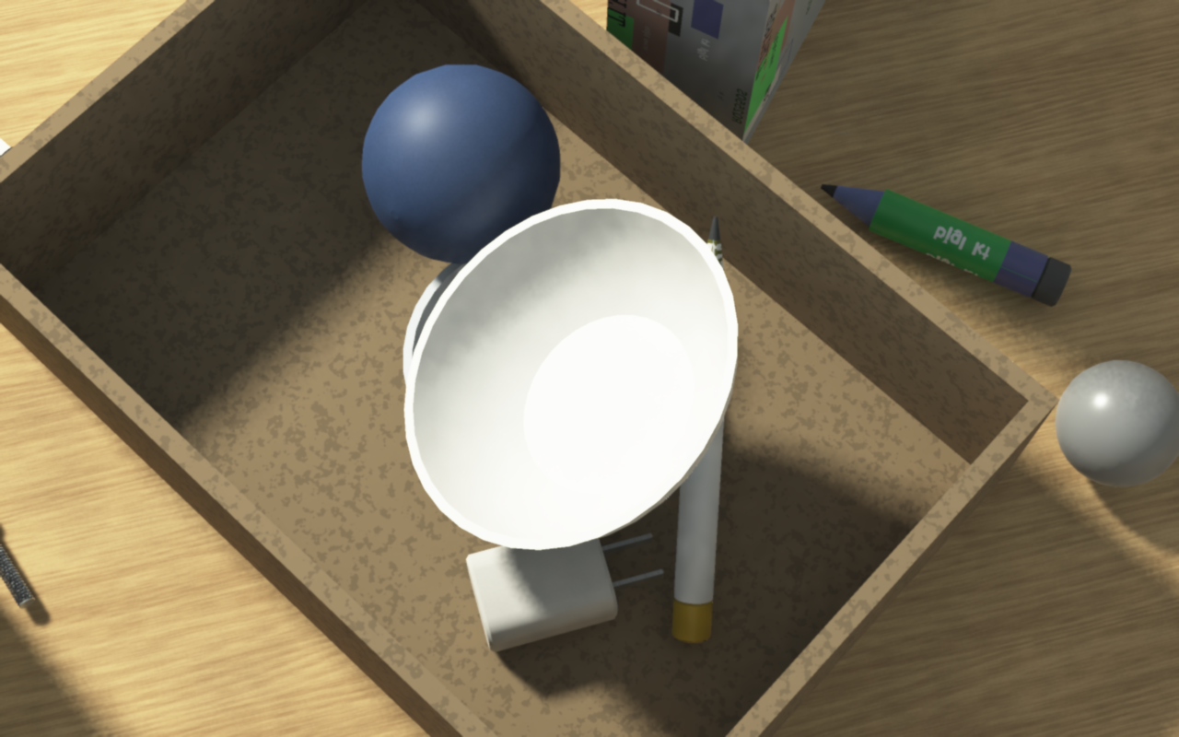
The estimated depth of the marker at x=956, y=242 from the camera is 26 in.
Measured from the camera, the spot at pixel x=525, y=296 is 24 in away.
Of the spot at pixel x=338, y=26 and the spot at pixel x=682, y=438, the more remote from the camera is the spot at pixel x=338, y=26.
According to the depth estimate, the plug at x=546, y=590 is 24 in from the camera.
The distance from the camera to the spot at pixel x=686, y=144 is 25 in.
